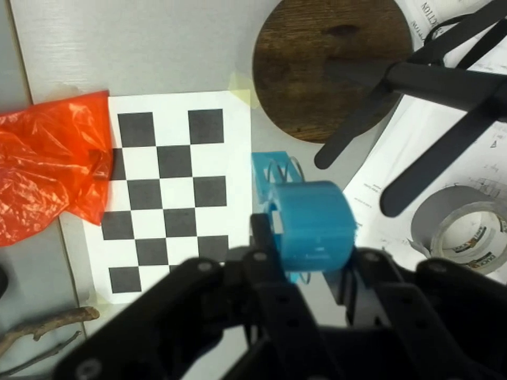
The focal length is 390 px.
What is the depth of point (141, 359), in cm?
8.6
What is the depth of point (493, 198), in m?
0.48
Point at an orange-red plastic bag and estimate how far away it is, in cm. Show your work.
Pixel: (24, 160)
Endpoints: (13, 112), (31, 235)
Apparent size = sqrt((31 - 13)^2 + (235 - 112)^2) = 124 px
Actual size ≈ 14.7 cm
Depth = focal length * actual size / apparent size = 390 * 14.7 / 124 = 46.2 cm
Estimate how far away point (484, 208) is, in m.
0.43
